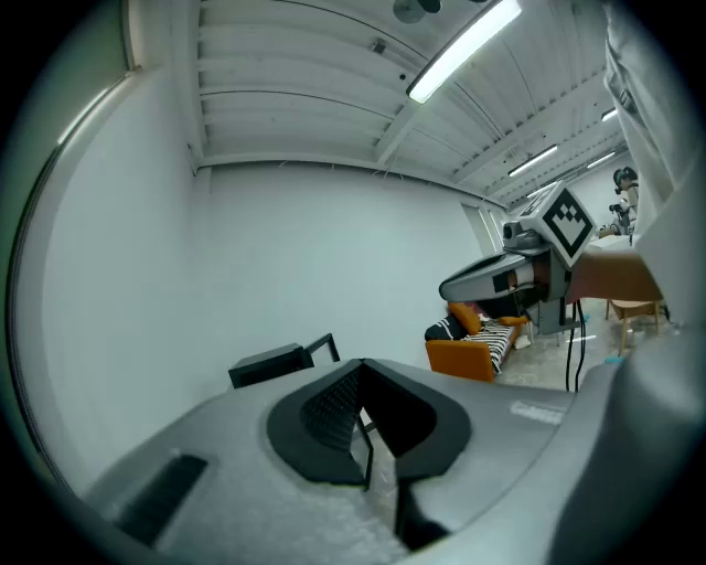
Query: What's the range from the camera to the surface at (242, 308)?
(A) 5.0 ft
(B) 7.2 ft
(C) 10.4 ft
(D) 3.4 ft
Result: (D)
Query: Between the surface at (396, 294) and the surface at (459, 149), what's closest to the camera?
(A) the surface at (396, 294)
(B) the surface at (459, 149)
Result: (A)
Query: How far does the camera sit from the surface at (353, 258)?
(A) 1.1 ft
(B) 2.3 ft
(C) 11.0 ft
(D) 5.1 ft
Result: (D)
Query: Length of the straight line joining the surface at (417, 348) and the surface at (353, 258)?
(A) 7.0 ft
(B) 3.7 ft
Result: (B)
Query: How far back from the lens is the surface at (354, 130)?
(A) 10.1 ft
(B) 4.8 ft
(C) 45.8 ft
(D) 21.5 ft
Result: (B)
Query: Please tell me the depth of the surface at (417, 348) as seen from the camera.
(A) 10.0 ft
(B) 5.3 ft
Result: (B)
